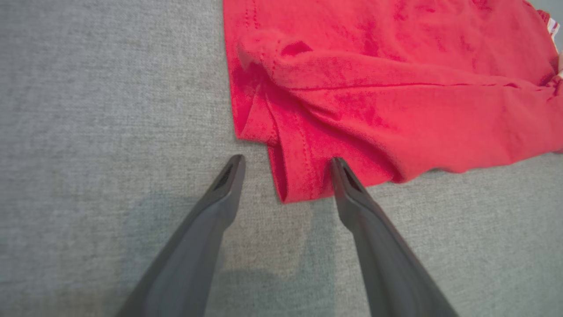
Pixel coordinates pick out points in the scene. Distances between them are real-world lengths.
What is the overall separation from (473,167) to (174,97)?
18.3 cm

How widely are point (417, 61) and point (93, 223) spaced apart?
0.625 feet

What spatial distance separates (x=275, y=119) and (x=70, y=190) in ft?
0.273

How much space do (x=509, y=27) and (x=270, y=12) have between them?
23.3cm

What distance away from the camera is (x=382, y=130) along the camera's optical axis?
107mm

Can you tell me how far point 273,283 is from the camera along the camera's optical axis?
0.089 meters

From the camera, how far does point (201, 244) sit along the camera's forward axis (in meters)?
0.065

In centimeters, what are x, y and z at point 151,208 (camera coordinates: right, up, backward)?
(-5.0, -2.2, -8.2)

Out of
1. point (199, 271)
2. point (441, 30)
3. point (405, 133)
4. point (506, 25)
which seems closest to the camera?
point (199, 271)

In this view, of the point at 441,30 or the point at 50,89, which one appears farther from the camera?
the point at 441,30

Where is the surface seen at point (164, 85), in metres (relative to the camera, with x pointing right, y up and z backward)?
(-0.051, 0.029, -0.093)

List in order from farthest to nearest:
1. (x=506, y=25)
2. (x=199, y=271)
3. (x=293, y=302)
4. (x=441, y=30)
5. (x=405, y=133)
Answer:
1. (x=506, y=25)
2. (x=441, y=30)
3. (x=405, y=133)
4. (x=293, y=302)
5. (x=199, y=271)

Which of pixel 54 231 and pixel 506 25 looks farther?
pixel 506 25

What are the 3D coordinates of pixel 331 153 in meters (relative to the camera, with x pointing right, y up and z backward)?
(0.025, -0.001, -0.103)

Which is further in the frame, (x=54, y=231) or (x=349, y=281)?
(x=349, y=281)

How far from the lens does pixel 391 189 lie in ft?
0.375

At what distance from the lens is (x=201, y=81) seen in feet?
0.322

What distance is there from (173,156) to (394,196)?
111 mm

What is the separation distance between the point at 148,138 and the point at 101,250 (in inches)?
1.73

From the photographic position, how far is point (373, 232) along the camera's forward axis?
0.221 ft

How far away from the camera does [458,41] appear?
0.504ft

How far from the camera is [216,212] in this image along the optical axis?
73 millimetres

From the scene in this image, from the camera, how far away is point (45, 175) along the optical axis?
0.074 m
